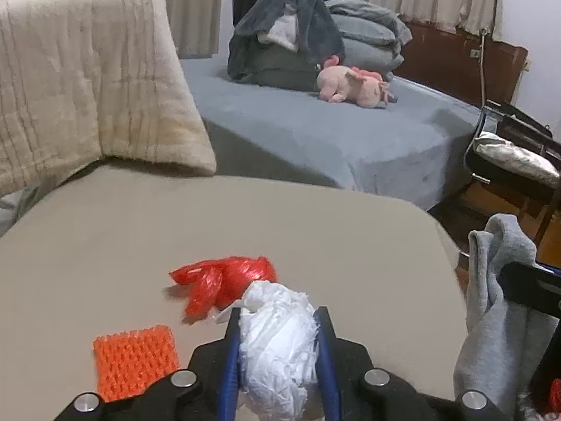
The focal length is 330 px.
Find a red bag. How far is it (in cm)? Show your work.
Pixel: (226, 283)
Edge pixels: (186, 295), (272, 265)
Span in pixels = √((272 − 186)² + (295 − 265)²) = 91 px
True span ≈ 7.8 cm
Depth = focal length × true span ÷ span in pixels = 330 × 7.8 ÷ 91 = 28.3 cm
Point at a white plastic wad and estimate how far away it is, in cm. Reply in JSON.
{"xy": [279, 362], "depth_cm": 9.1}
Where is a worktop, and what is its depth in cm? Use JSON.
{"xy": [78, 243], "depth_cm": 32.0}
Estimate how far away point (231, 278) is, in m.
0.269
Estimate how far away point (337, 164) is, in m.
0.697
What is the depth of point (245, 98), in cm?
105.5
